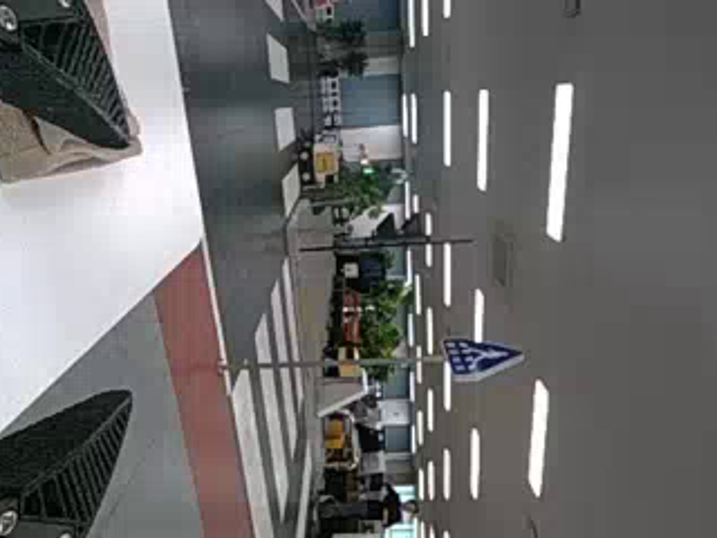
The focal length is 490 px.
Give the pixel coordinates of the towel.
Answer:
(10, 140)

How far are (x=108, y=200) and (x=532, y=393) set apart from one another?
5.340m

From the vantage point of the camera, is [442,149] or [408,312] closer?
[442,149]

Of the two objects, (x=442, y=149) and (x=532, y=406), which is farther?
(x=442, y=149)

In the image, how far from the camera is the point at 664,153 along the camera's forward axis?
9.024 feet

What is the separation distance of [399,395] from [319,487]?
7.294 meters

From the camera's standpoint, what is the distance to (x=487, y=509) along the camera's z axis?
7.411 metres

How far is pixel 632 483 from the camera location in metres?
3.299

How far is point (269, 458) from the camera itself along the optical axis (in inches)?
186.88

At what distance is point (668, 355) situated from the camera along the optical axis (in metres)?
2.834

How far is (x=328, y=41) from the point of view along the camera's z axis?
1387.4 cm

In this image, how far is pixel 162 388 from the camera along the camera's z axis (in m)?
2.379

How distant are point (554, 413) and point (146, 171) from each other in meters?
4.789

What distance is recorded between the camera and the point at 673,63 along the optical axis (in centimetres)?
263.8

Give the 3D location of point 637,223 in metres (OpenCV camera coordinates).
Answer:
(1.677, -0.279, 3.052)

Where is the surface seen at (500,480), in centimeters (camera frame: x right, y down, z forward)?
(186.7, 280.5, 657.6)

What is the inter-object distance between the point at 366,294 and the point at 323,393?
6.704 metres

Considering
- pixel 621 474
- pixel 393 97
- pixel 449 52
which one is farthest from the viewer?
pixel 393 97
